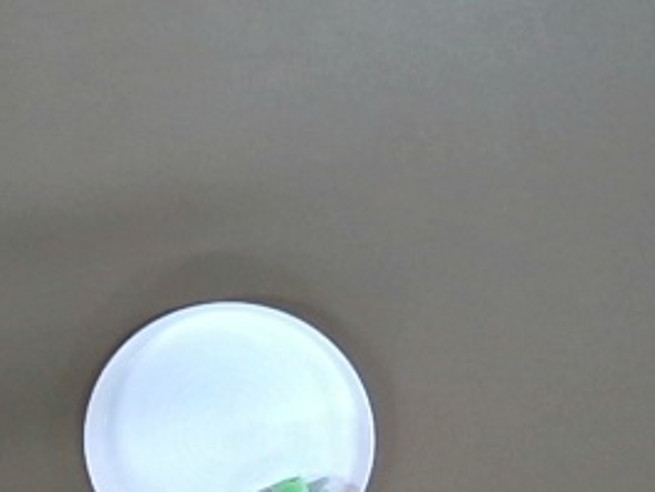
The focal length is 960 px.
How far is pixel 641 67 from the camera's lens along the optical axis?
0.601 metres

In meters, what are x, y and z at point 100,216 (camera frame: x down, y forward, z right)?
(-0.018, 0.589, -0.142)

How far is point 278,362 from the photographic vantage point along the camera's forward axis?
60.8 centimetres

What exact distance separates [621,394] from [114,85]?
1.240 feet

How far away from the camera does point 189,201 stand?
59.2cm

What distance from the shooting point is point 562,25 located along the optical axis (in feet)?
1.945

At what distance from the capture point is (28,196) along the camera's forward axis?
584mm

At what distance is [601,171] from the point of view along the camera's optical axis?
60.9 centimetres

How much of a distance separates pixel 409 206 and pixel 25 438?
0.948 feet

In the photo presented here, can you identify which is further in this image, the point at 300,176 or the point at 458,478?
the point at 458,478

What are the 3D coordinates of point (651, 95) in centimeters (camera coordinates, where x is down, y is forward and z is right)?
(-9.1, 60.3, 19.6)

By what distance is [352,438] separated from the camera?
616mm

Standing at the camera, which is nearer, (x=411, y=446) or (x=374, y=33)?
(x=374, y=33)

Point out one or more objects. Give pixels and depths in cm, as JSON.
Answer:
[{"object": "pink plate", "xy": [228, 436], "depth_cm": 61.2}]

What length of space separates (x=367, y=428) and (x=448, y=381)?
61 mm

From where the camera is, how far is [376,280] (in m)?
0.609

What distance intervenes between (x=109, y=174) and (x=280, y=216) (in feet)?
0.356
